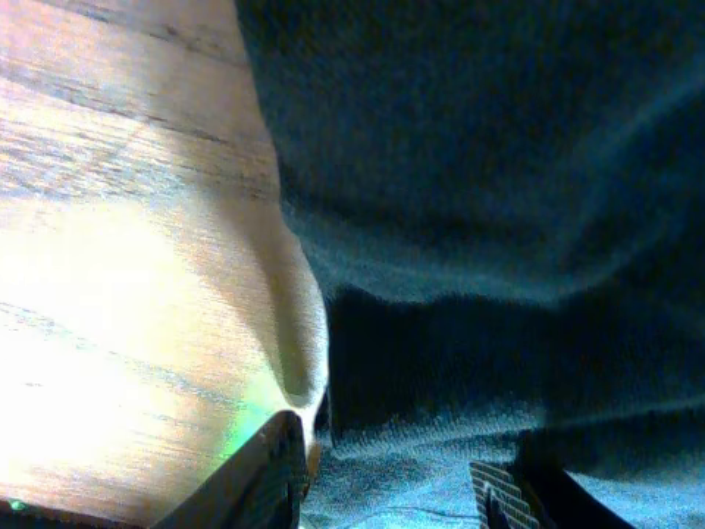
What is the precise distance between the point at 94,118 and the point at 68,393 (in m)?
0.08

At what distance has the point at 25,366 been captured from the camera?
0.337 feet

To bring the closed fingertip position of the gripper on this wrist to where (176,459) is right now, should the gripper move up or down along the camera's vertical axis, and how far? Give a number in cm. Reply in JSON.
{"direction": "down", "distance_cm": 1.9}

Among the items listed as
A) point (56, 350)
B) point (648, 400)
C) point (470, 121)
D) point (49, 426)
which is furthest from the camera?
point (49, 426)

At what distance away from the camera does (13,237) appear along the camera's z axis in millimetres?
72

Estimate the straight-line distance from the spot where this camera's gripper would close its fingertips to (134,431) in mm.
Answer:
66

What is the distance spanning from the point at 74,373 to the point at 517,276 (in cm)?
9.2

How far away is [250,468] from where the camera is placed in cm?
7.0

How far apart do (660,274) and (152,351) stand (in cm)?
8.5

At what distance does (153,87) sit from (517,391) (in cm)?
6.2

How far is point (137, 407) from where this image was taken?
0.11 meters

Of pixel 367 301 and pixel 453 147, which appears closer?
pixel 453 147

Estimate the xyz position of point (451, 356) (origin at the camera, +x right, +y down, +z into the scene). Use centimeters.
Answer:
(1.5, 1.4, 7.1)

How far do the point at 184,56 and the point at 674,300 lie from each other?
0.213ft

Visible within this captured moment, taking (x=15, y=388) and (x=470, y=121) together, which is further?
(x=15, y=388)

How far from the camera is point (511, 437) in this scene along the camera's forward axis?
0.244 feet

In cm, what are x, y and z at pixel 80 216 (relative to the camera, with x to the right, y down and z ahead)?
(-3.6, -0.6, 6.7)

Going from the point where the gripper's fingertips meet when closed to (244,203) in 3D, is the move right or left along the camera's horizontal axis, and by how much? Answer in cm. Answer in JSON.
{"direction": "left", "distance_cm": 2.0}

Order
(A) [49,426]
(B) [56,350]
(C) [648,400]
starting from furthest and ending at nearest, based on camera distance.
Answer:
(A) [49,426]
(B) [56,350]
(C) [648,400]

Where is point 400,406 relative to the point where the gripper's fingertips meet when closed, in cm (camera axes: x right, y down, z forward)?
(0.1, -1.1, -1.9)

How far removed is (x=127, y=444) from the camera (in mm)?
129

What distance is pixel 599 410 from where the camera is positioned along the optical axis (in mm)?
70

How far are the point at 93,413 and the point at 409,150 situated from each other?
4.15 inches

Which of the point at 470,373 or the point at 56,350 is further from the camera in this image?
the point at 56,350

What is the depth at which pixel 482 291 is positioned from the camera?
6.4 centimetres

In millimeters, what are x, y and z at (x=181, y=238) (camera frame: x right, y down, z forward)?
(-23, -4, 67)

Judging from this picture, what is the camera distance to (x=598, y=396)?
0.07 meters
